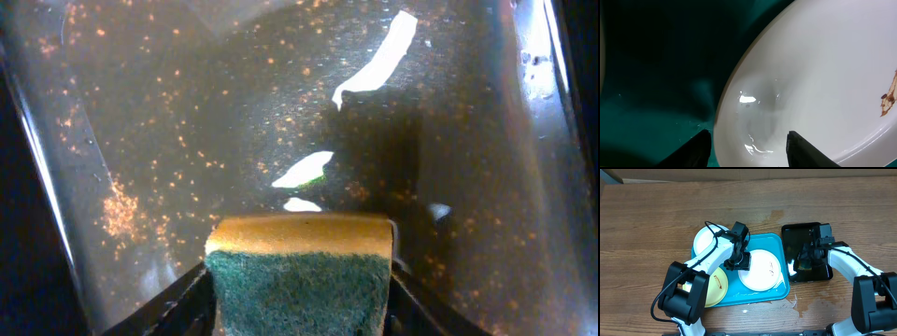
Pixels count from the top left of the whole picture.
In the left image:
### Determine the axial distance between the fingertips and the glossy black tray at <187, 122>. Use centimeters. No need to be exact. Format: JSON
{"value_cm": 3}

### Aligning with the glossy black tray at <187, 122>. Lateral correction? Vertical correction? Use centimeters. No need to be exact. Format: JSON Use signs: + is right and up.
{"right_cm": -4, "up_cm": 4}

